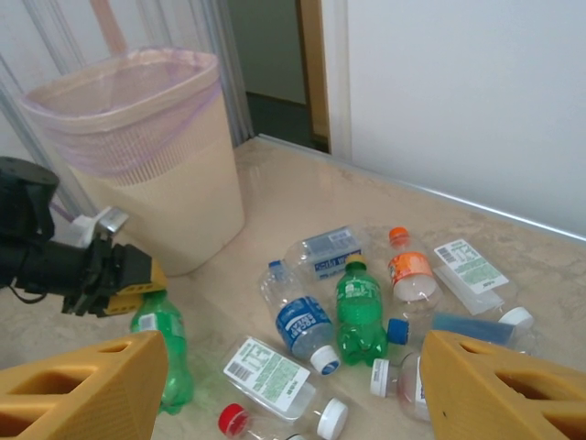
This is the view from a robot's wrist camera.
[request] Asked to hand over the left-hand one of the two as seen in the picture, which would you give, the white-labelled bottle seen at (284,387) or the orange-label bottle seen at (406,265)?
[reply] the white-labelled bottle
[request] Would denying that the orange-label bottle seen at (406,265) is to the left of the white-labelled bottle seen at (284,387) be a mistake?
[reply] no
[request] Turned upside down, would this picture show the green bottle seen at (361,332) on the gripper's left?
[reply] yes
